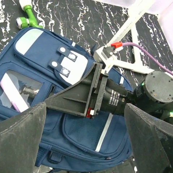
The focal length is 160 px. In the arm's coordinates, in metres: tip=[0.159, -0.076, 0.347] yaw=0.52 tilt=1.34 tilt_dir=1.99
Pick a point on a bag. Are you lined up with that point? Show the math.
Bag: pixel (81, 130)
Going straight down, the gripper lands at: (37, 141)
Error right in the image ≈ 0.073 m
Error up in the image ≈ 0.012 m
Image right, in the arm's axes = (cos(yaw), sin(yaw)) = (cos(0.52), sin(0.52)) = (0.868, 0.497)
Image up, in the arm's axes = (-sin(yaw), cos(yaw)) = (-0.497, 0.868)
Move = error right · image right + error up · image up = 0.073 · (0.868, 0.497) + 0.012 · (-0.497, 0.868) = (0.057, 0.047) m
New position = tip + move = (0.159, -0.076) + (0.057, 0.047) = (0.216, -0.029) m
Length of the move = √(0.057² + 0.047²) = 0.074 m
Lined up (within 0.02 m)? 0.074 ≥ 0.02, so no
